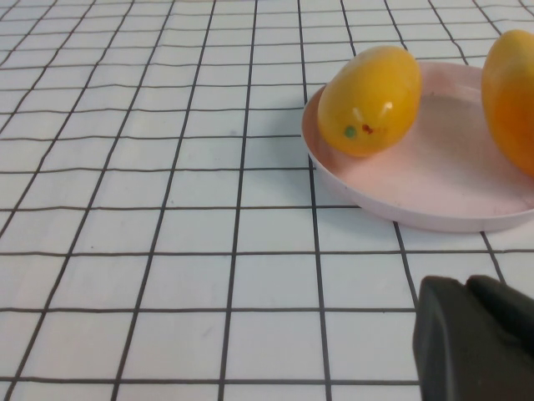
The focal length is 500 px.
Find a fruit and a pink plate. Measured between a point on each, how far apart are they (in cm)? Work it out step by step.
Fruit: at (370, 102), depth ≈ 29.9 cm
Pink plate: at (445, 179), depth ≈ 32.8 cm
Difference in the image plane ≈ 7.1 cm
Depth difference = 32.8 − 29.9 = 2.9 cm
Total distance = √(difference in the image plane² + depth difference²) = √(7.1² + 2.9²) = 7.7 cm
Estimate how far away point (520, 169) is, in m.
0.317
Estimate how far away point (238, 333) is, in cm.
25.1
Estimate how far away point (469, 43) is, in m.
0.470
